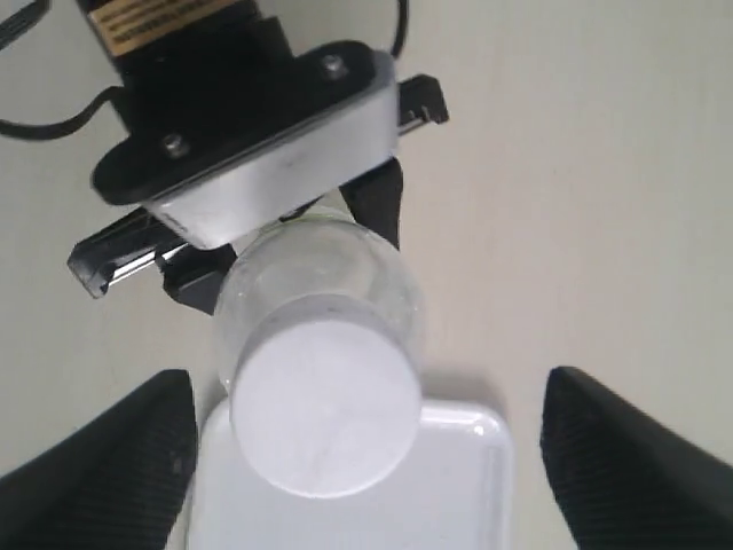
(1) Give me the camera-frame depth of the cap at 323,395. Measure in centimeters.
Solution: The depth is 10.9 cm.
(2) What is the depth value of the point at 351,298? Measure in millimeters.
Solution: Somewhere near 118 mm.
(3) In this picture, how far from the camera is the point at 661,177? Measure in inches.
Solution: Approximately 16.7 in.
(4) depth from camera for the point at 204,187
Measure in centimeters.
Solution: 13.8 cm.
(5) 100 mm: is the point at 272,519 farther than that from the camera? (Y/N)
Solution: Y.
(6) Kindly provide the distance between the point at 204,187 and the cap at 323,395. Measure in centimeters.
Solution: I get 6.1 cm.
